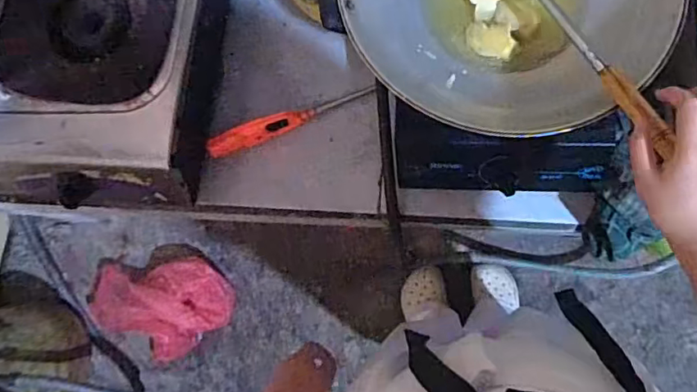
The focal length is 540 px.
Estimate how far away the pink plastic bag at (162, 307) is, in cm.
124.6
